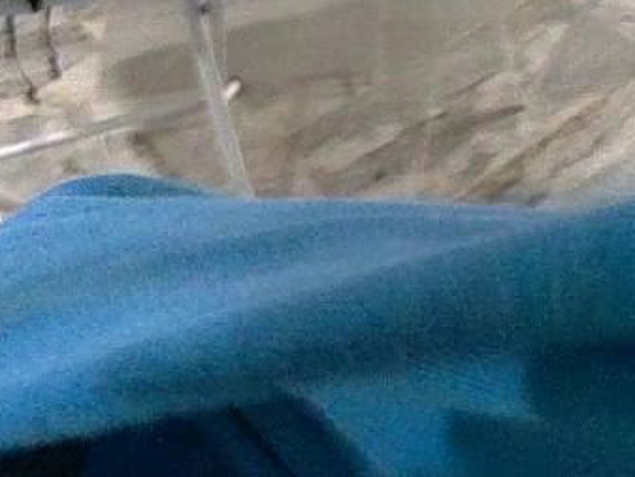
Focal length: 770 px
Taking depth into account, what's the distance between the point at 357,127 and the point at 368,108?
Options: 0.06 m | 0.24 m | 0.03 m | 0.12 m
0.06 m
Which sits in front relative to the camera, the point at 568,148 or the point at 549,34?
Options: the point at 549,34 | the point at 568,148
the point at 568,148
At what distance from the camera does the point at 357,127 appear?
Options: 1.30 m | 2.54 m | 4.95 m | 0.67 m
1.30 m
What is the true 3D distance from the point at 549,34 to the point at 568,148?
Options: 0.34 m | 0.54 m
0.34 m
